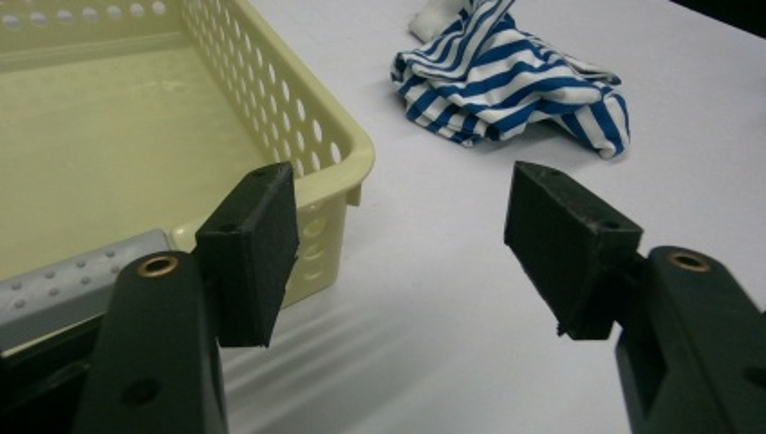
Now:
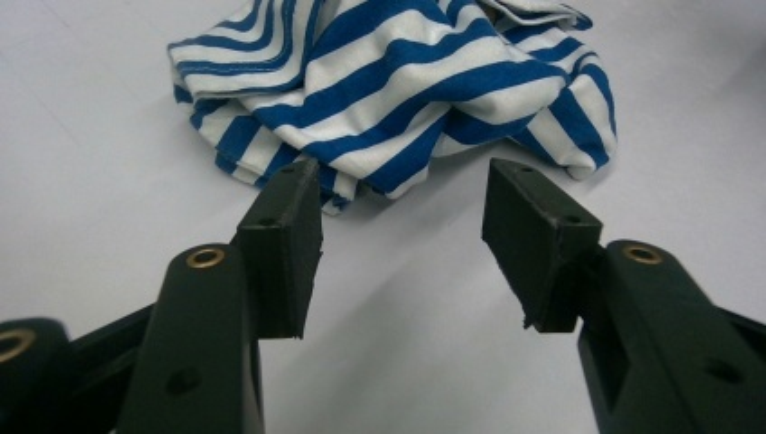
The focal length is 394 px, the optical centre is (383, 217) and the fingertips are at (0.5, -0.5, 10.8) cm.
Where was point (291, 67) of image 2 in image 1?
[459, 71]
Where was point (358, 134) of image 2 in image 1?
[491, 105]
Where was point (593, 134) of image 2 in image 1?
[615, 131]
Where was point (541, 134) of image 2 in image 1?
[584, 124]
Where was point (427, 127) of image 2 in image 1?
[528, 104]
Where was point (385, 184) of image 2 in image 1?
[503, 127]
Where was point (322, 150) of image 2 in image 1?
[473, 108]
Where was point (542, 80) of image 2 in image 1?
[590, 89]
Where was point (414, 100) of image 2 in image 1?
[524, 89]
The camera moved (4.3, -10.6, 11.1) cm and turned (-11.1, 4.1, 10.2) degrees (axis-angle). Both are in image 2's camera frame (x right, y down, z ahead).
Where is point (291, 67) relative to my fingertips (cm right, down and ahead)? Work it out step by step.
In image 1: (459, 71)
Lens distortion: small
With the camera's turn undone = (459, 71) rotated by (11.1, -4.1, -10.2) degrees = (400, -32)
Shift in x = 400 - 291 = 109 px
Pixels from centre = 400 - 383 = 17 px
Depth = (focal length × move right - pixels from centre × move ahead) / shift = (394 × 4.3 - 17 × 11.1) / 109 = (1694.2 - 188.7) / 109 = 1505.5 / 109 = 13.8 cm
Right of the camera = (x - centre x) × depth / focal length = (291 - 383) × 13.8 / 394 = -3.2 cm
Down from the camera = (y - centre y) × depth / focal length = (67 - 217) × 13.8 / 394 = -5.3 cm
Offset = (right, down, depth) - fingertips = (-3.2, -5.3, 13.8) - (0.5, -0.5, 10.8) = (-3.7, -4.8, 3.0) cm
Between the fingers? no
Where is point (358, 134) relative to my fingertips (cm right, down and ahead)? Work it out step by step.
In image 1: (491, 105)
Lens distortion: small
With the camera's turn undone = (491, 105) rotated by (11.1, -4.1, -10.2) degrees = (439, 3)
Shift in y = 3 - 134 = -131 px
Pixels from centre = 3 - 217 = -214 px
Depth = (focal length × move down - pixels from centre × move ahead) / shift = (394 × (-10.6) - (-214) × 11.1) / (-131) = (-4176.4 - (-2375.4)) / (-131) = -1801 / (-131) = 13.7 cm
Right of the camera = (x - centre x) × depth / focal length = (358 - 383) × 13.7 / 394 = -0.9 cm
Down from the camera = (y - centre y) × depth / focal length = (134 - 217) × 13.7 / 394 = -2.9 cm
Offset = (right, down, depth) - fingertips = (-0.9, -2.9, 13.7) - (0.5, -0.5, 10.8) = (-1.4, -2.4, 2.9) cm
Between the fingers? no
